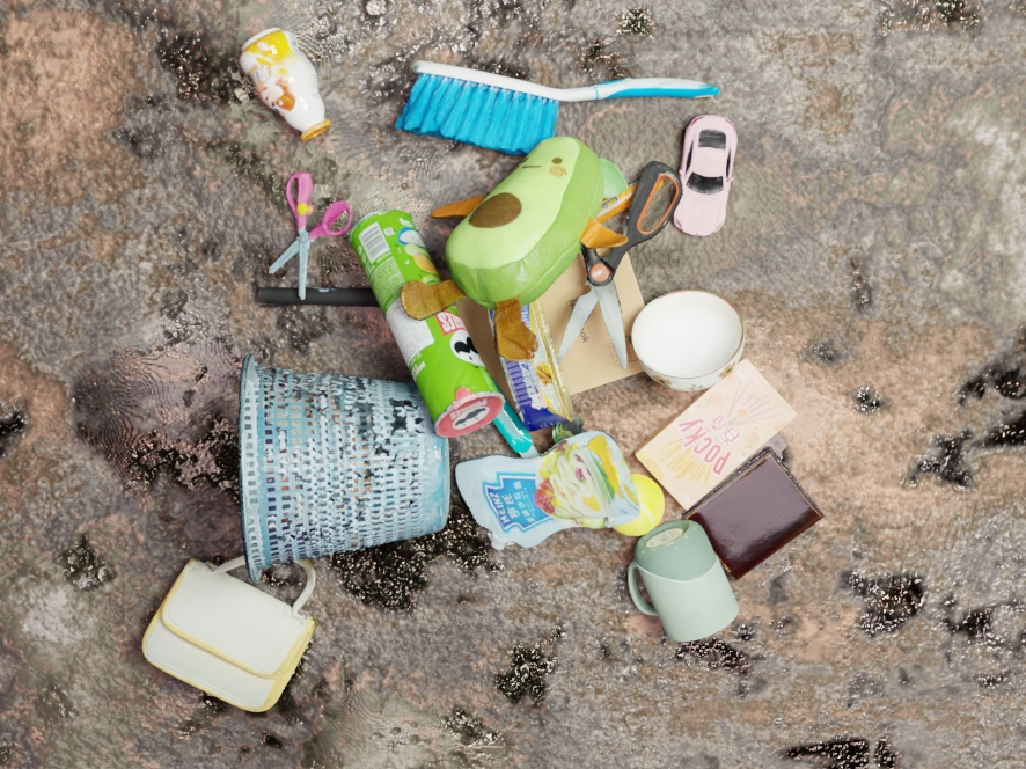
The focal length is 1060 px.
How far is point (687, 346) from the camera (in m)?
1.056
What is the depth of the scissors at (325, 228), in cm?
109.7
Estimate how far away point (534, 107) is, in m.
1.039
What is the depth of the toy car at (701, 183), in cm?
108.0
